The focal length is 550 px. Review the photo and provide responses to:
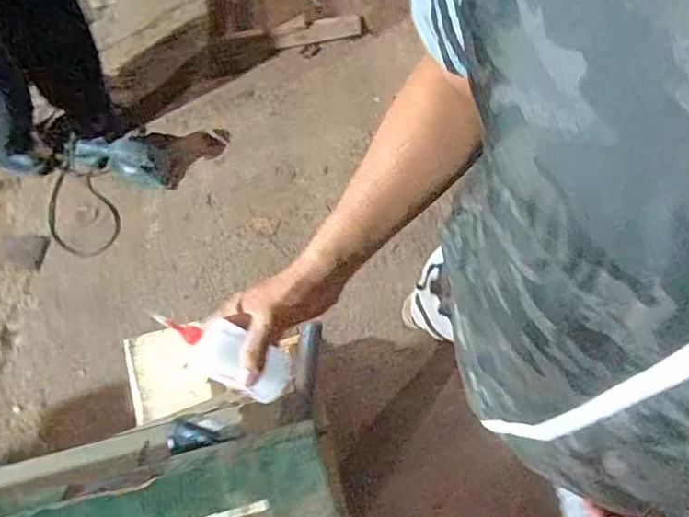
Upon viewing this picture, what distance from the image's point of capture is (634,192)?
0.199 metres

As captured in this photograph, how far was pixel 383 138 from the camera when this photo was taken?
0.481m

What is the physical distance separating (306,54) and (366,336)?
85.3cm

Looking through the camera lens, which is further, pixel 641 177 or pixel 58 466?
pixel 58 466

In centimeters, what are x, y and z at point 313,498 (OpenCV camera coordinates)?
(-3.1, 23.7, 54.5)

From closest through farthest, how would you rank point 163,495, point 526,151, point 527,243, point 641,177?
point 641,177 < point 526,151 < point 527,243 < point 163,495

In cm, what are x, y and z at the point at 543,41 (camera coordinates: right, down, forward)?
(7.3, -7.9, 20.1)

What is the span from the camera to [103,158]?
5.010 feet

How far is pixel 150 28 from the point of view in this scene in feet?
5.606

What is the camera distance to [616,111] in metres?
0.191

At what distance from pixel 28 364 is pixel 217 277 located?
0.508m

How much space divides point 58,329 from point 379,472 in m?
0.893

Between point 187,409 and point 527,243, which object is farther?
point 187,409

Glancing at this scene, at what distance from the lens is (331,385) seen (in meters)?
1.380

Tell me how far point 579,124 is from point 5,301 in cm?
158.9

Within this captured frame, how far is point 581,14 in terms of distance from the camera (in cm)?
18.7

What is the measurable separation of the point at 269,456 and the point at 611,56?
459 mm

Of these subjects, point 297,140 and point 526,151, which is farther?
point 297,140

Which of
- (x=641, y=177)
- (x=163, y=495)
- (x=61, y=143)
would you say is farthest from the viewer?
(x=61, y=143)

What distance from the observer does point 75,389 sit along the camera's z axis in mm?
1396

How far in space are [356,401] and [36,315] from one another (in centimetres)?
85.6

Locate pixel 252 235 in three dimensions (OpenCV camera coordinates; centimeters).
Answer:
(-24.9, -6.1, 151.4)

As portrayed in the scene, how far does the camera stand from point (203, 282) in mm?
1492
